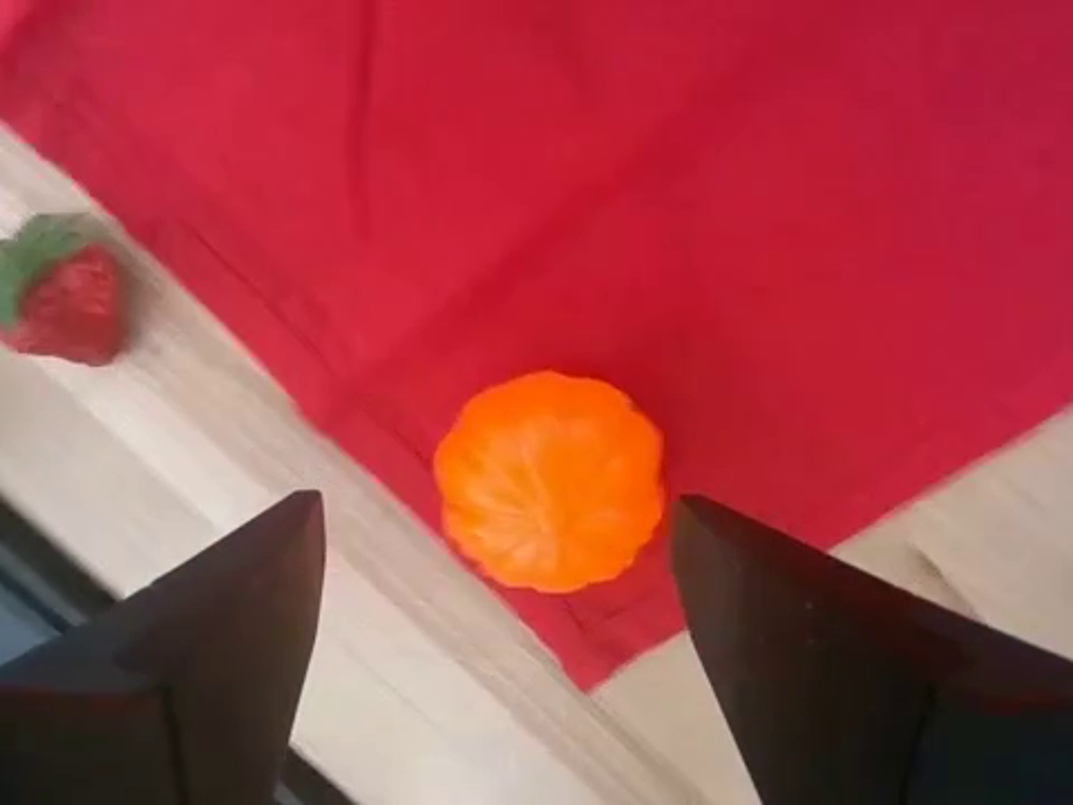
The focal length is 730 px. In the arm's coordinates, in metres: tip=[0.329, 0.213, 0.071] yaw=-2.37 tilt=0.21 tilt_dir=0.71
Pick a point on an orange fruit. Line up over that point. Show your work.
Orange fruit: pixel (548, 450)
Going straight down, the gripper lands at: (544, 405)
Error right in the picture ≈ 0.002 m
Error up in the picture ≈ -0.008 m
Picture right, in the arm's axes = (cos(yaw), sin(yaw)) = (cos(-2.37), sin(-2.37)) = (-0.717, -0.697)
Picture up, in the arm's axes = (-sin(yaw), cos(yaw)) = (0.697, -0.717)
Move = error right × picture right + error up × picture up = 0.002 × (-0.717, -0.697) + (-0.008) × (0.697, -0.717) = (-0.007, 0.004) m
Target = tip + move = (0.329, 0.213) + (-0.007, 0.004) = (0.322, 0.217) m
Length of the move = √((-0.007)² + 0.004²) = 0.008 m
Lined up before the move (within 0.02 m)? 0.008 < 0.02, so yes
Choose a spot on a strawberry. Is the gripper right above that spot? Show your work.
Strawberry: pixel (41, 289)
Going straight down, the gripper lands at: (544, 405)
Error right in the picture ≈ -0.118 m
Error up in the picture ≈ 0.020 m
Picture right, in the arm's axes = (cos(yaw), sin(yaw)) = (cos(-2.37), sin(-2.37)) = (-0.717, -0.697)
Picture up, in the arm's axes = (-sin(yaw), cos(yaw)) = (0.697, -0.717)
Move = error right × picture right + error up × picture up = -0.118 × (-0.717, -0.697) + 0.020 × (0.697, -0.717) = (0.099, 0.068) m
Target = tip + move = (0.329, 0.213) + (0.099, 0.068) = (0.428, 0.281) m
Length of the move = √(0.099² + 0.068²) = 0.120 m
Lined up (within 0.02 m)? 0.120 ≥ 0.02, so no
